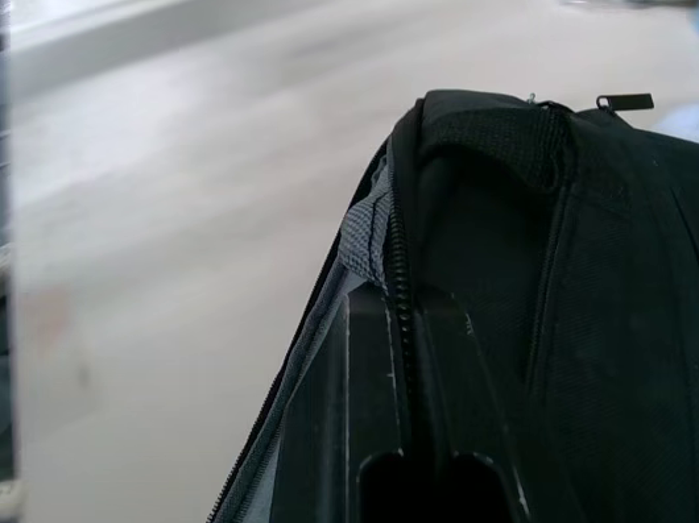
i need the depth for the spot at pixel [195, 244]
25 cm

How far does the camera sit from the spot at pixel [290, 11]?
36 cm

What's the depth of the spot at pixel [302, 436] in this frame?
6 cm

